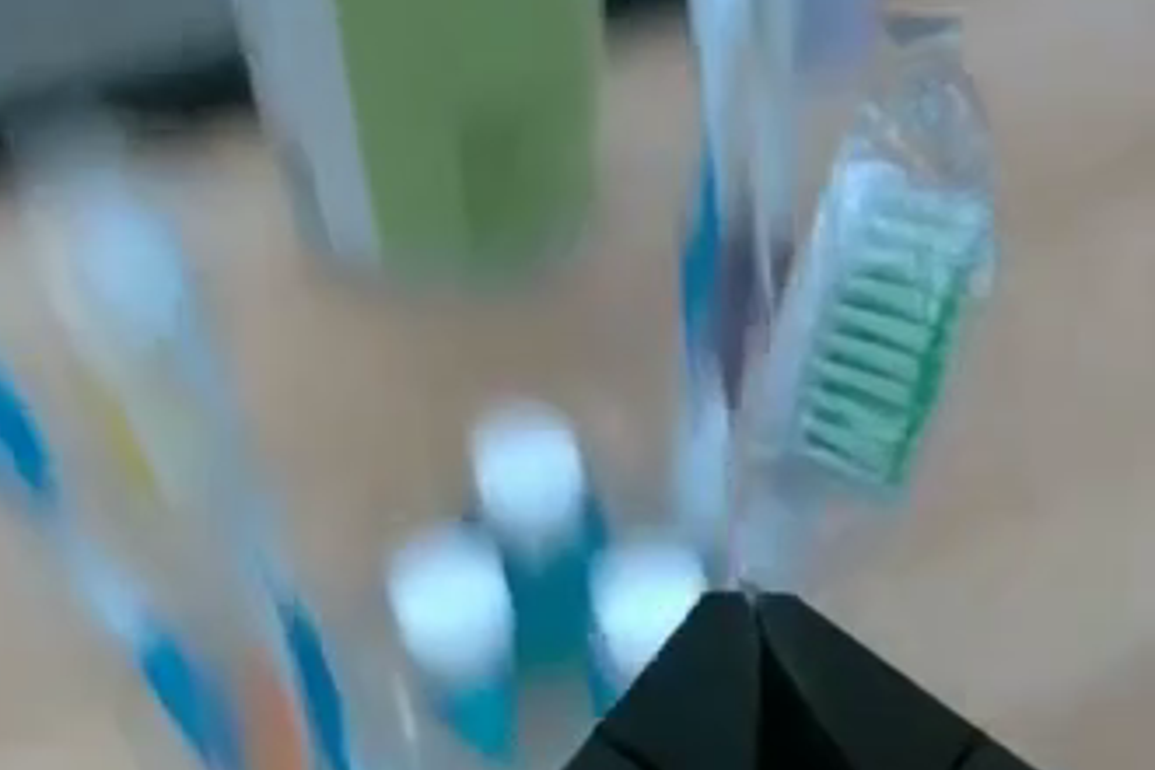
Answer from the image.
> what is distance of the white lid at column 446, row 568 to the camera
I need it in m. Round it. Reply in plain English.
About 0.21 metres.
> Tell me how long the white lid at column 446, row 568 is, end to end. I need it in m. Round it. Reply in plain English.
It measures roughly 0.03 metres.
> The white lid at column 446, row 568: how wide (m)? Round it. Reply in plain English.
Somewhere near 0.02 metres.
